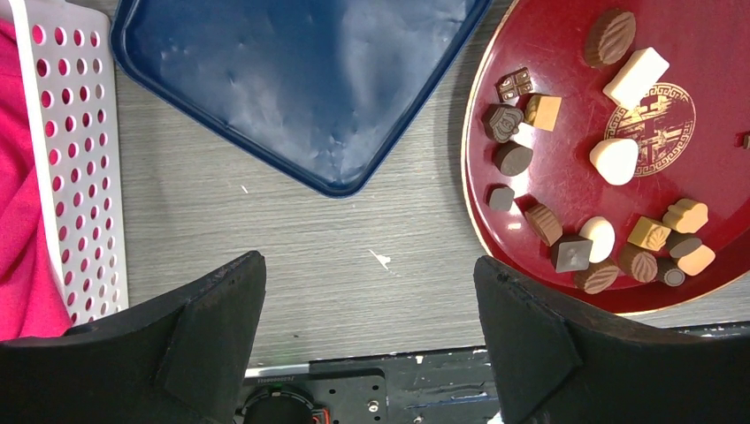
<question>If you push the plate near (688, 125) toward the centre of the photo, on which side of it are you, right or left?</question>
<answer>Right</answer>
<question>Which side border of the image, left or right, has more space between it and the plate near (688, 125)?</question>
<answer>Left</answer>
<question>Drag the white basket near (61, 28) horizontally toward the nearest side edge of the frame. Which of its sides is at the back, left or right?</question>
<answer>Right</answer>
